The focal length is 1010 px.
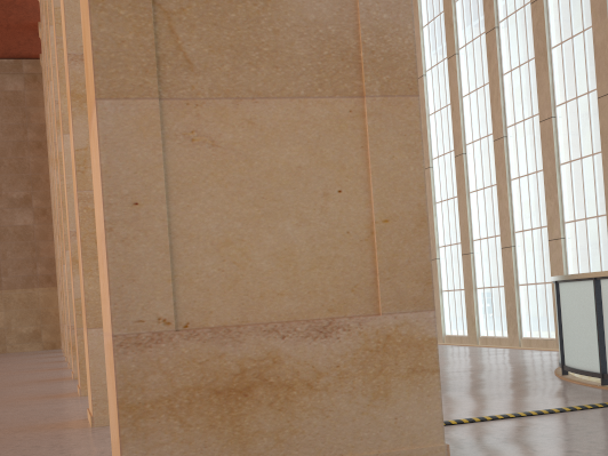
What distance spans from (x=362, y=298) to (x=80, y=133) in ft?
24.5

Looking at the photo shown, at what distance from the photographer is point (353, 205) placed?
9.55 metres

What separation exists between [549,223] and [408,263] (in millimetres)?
20698

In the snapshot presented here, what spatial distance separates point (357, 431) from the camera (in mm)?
9327

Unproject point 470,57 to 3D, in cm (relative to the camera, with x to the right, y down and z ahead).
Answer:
(569, -581, 3472)

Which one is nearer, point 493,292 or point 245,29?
point 245,29

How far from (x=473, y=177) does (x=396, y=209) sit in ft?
84.6

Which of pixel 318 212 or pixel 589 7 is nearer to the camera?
pixel 318 212

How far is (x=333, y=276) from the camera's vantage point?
372 inches

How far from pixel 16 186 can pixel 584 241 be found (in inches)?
1644

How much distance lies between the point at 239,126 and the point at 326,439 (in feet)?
9.78

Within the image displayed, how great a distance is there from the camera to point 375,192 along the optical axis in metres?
9.58

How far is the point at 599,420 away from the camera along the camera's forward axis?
11.5 m

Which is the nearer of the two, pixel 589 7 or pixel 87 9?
pixel 87 9

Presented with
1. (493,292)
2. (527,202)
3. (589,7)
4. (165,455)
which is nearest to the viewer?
(165,455)

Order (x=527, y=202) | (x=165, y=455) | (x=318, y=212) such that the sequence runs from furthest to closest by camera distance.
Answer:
(x=527, y=202), (x=318, y=212), (x=165, y=455)

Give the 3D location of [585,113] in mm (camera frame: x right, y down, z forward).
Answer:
(7675, -3115, 27384)

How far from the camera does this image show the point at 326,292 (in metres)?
9.41

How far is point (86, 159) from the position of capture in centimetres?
1549

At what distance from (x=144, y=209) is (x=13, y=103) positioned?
5534 cm

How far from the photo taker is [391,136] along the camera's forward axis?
9.67m

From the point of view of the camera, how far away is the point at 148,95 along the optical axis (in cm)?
915

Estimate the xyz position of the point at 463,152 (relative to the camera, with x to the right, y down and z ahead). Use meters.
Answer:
(5.57, -2.63, 35.28)
